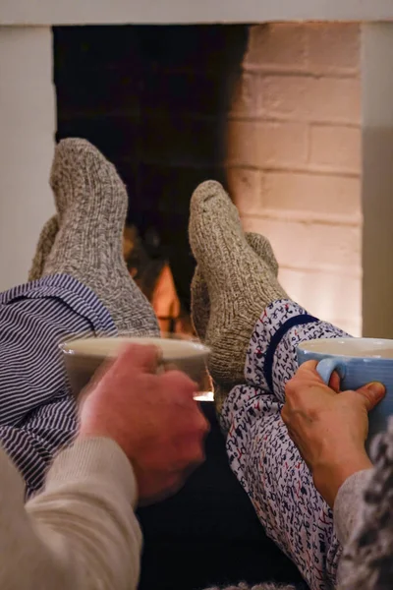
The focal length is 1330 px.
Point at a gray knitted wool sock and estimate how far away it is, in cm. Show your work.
Position in the image: (228, 279)
Edges: (212, 181), (242, 380)
Span in pixels = √((242 − 212)² + (380 − 181)²) = 201 px
Actual span ≈ 23.0 cm
Depth = focal length × actual span ÷ span in pixels = 1330 × 23.0 ÷ 201 = 152.2 cm
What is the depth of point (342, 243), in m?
1.914
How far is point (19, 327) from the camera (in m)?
1.362
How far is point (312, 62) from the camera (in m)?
1.900
